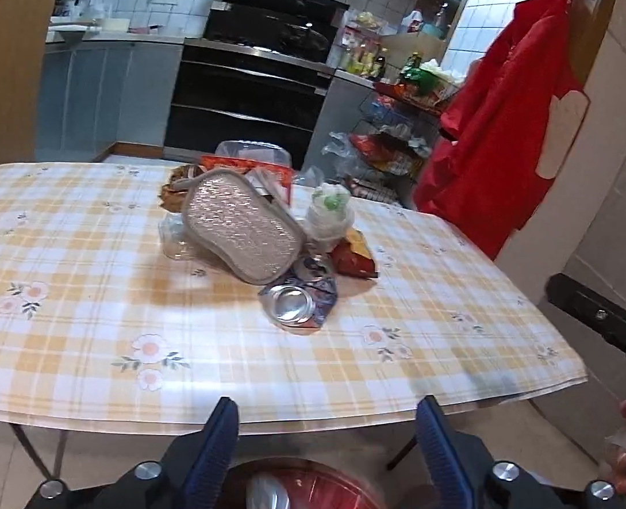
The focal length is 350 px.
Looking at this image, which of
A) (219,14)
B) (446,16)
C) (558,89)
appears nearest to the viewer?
(558,89)

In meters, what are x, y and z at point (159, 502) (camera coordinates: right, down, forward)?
(-0.036, 0.055, 0.060)

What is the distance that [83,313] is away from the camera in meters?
0.315

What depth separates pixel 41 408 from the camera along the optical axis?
214 millimetres

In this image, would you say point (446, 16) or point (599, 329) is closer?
point (599, 329)

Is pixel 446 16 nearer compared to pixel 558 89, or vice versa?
pixel 558 89

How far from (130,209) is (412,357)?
47.6 centimetres

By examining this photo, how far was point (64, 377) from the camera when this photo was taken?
247 mm

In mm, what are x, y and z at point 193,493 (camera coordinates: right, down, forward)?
(-29, 55, 66)

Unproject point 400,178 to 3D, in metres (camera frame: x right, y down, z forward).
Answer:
(0.442, -0.396, 1.747)

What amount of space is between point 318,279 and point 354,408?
178 millimetres

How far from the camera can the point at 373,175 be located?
1.707m

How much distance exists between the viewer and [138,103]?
1.823 meters

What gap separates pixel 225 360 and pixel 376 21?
8.456 ft

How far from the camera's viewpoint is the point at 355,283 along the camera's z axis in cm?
52.1

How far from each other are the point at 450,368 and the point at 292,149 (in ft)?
6.412

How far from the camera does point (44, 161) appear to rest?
3.566 ft

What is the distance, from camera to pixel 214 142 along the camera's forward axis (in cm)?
207.9

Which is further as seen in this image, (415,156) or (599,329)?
(415,156)

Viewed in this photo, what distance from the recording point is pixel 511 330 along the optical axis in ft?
1.822

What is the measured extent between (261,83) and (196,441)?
2.128 m

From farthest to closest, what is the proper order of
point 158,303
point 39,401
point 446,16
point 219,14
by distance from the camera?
point 219,14 → point 446,16 → point 158,303 → point 39,401

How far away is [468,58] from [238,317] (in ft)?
5.415
